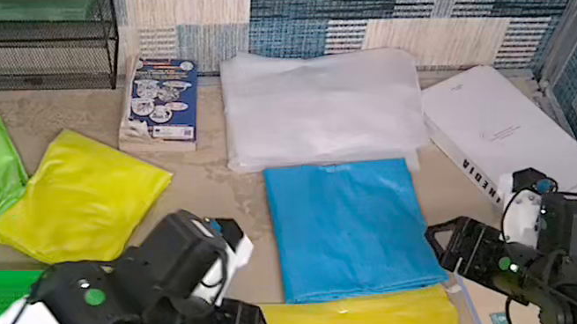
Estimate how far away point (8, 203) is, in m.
1.003
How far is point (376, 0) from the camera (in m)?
1.147
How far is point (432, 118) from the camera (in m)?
1.117
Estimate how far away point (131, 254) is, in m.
0.583
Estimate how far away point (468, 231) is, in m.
0.778
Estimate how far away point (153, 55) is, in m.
1.217
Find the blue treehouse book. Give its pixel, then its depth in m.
(163, 94), 1.171 m
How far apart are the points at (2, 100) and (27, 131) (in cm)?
9.6
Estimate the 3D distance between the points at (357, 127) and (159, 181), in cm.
33.6
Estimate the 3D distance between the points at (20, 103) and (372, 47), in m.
0.646
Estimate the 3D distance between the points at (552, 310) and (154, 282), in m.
0.376
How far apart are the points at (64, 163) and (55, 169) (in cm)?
1.7
